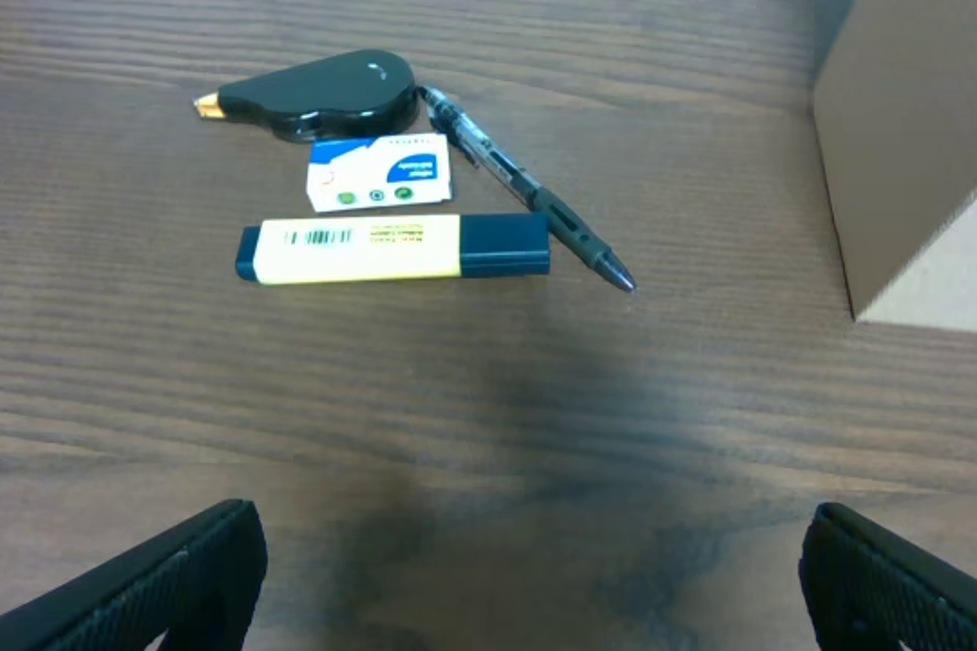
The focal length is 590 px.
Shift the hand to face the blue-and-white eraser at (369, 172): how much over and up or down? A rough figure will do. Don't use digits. six centimetres to the left, two centimetres up
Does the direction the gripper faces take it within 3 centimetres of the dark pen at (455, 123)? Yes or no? no
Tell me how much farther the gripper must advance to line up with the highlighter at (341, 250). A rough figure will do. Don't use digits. thirteen centimetres
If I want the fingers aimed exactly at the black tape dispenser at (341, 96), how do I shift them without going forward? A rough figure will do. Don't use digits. eight centimetres to the left, five centimetres up
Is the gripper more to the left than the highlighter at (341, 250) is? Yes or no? no
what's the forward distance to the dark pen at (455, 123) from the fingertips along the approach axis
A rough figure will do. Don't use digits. twenty centimetres
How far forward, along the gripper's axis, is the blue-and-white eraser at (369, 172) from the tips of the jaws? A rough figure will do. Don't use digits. seventeen centimetres
